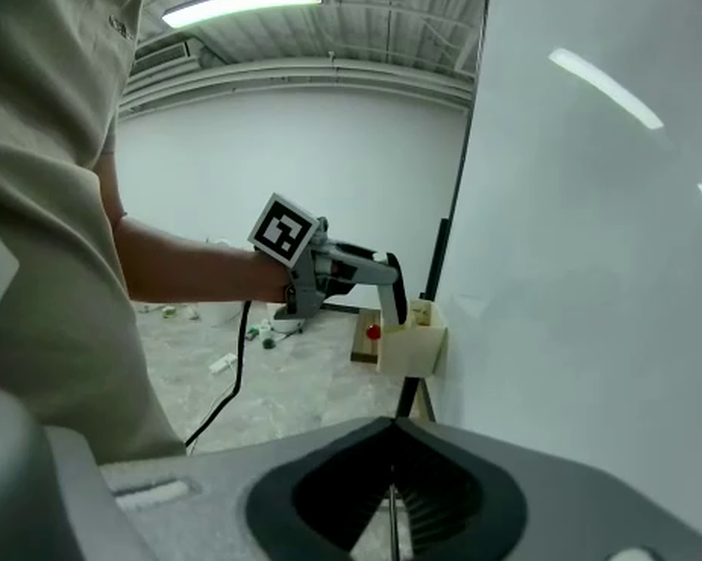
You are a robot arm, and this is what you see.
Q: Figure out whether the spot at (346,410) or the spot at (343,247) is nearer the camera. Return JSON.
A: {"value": "spot at (343,247)"}
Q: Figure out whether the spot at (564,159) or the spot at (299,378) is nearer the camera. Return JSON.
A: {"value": "spot at (564,159)"}
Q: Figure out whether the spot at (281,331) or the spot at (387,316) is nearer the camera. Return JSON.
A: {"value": "spot at (387,316)"}
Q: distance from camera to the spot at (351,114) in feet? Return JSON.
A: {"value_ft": 7.2}
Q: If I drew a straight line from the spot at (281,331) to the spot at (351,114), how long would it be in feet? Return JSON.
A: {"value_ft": 7.6}
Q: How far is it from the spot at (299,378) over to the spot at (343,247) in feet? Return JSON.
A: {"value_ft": 4.8}
